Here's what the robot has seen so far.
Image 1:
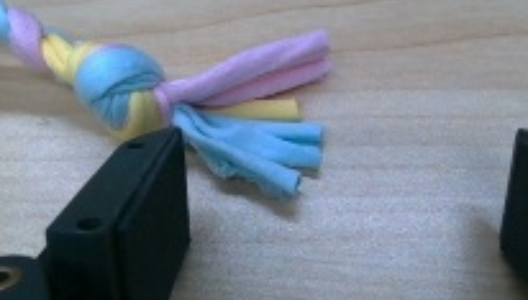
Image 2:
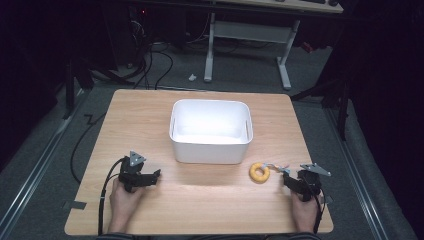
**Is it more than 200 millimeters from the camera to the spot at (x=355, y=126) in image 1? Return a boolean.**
False

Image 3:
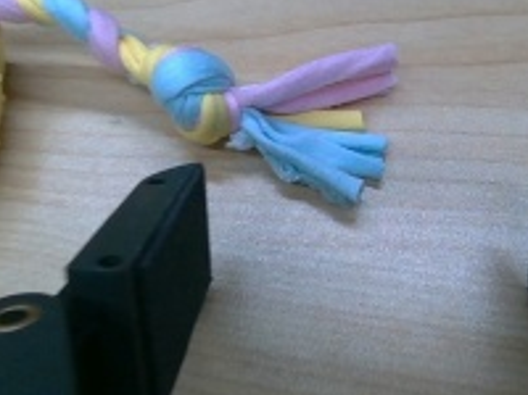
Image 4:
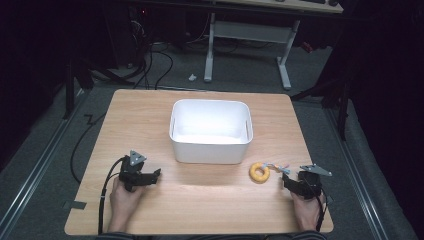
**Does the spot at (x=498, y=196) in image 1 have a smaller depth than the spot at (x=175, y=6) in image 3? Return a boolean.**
True

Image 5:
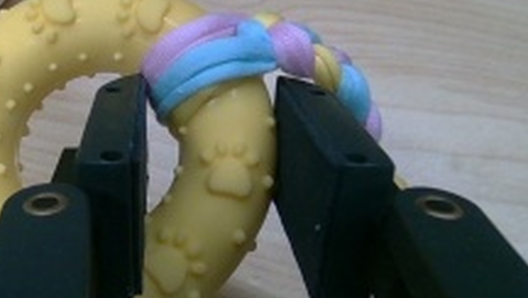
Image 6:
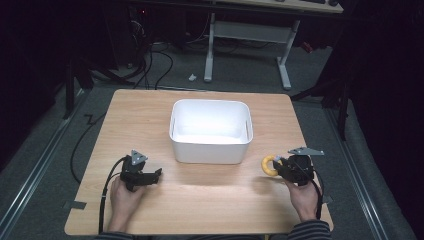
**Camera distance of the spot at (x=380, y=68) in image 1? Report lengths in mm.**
~126 millimeters

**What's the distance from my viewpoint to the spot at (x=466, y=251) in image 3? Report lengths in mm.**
~110 millimeters

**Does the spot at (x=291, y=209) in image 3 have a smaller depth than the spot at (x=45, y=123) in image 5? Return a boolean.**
True

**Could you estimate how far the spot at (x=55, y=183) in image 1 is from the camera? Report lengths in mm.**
~116 millimeters

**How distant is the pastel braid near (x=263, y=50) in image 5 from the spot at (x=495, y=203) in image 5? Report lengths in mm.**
~128 millimeters

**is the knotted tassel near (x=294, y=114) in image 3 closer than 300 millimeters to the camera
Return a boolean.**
True

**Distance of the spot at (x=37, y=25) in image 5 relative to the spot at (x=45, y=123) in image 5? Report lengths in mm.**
~94 millimeters

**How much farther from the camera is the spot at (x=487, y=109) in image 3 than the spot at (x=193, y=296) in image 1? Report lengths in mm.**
20 millimeters

